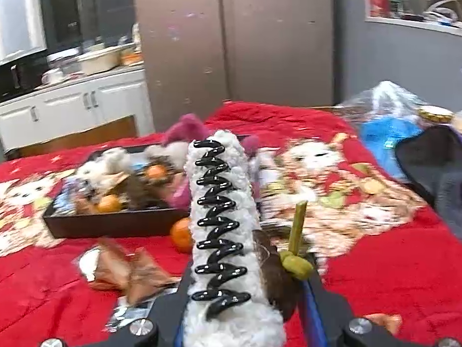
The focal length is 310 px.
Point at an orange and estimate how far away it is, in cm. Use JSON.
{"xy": [180, 232], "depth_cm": 33.4}
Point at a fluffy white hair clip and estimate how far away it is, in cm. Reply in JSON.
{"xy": [244, 296], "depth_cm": 8.4}
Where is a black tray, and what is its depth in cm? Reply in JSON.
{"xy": [147, 223], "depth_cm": 35.8}
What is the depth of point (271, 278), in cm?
9.5
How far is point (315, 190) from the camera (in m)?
0.43
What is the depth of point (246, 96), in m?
1.39
